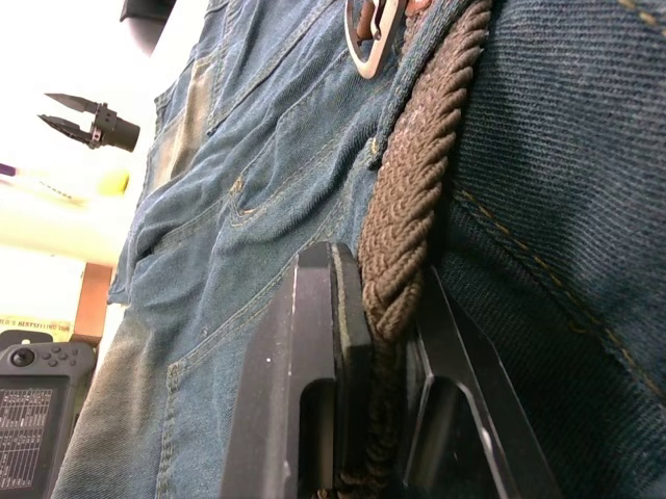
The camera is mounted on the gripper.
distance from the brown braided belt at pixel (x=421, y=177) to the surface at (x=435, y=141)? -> About 0.8 cm
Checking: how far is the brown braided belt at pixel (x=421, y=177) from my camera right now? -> About 7.9 cm
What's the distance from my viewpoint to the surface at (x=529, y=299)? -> About 8.5 cm
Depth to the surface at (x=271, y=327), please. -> About 6.6 cm
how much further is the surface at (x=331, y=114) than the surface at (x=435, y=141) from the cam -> About 9.4 cm
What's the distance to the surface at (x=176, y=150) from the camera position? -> About 40.0 cm
